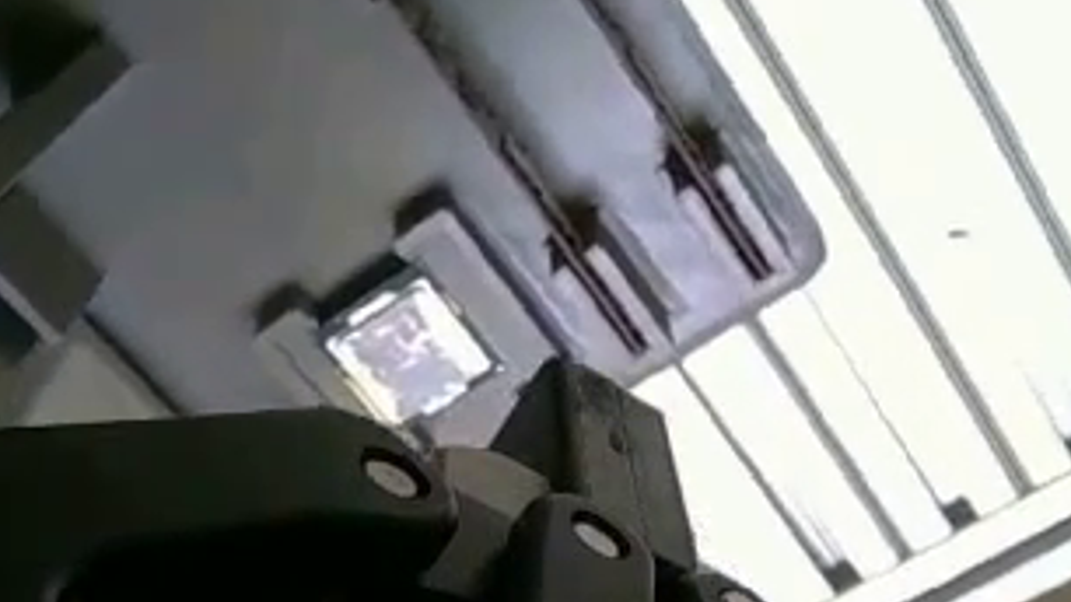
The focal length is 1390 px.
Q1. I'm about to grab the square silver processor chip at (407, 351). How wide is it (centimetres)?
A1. ~4 centimetres.

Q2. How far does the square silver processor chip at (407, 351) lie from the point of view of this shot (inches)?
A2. ~14 inches.

